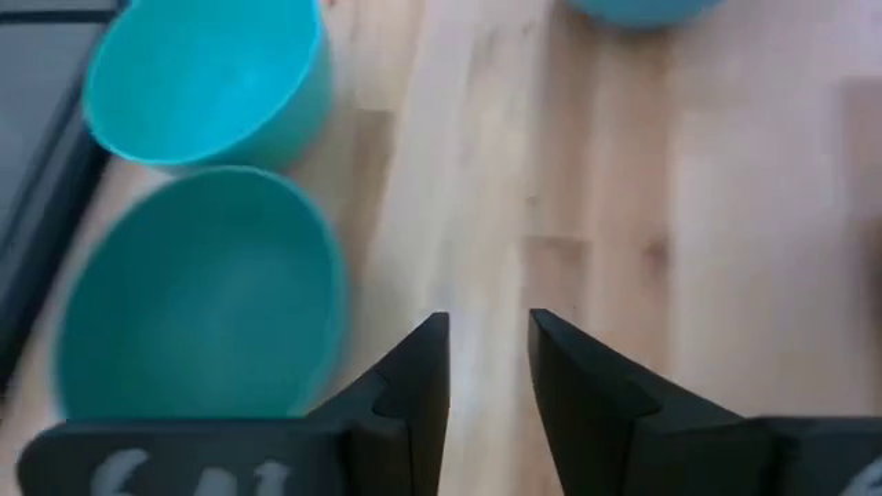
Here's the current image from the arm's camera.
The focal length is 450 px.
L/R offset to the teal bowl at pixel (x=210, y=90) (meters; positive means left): 0.180
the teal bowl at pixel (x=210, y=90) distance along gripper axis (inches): 9.5
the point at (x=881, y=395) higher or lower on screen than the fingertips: lower
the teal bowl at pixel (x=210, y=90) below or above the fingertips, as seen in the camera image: above
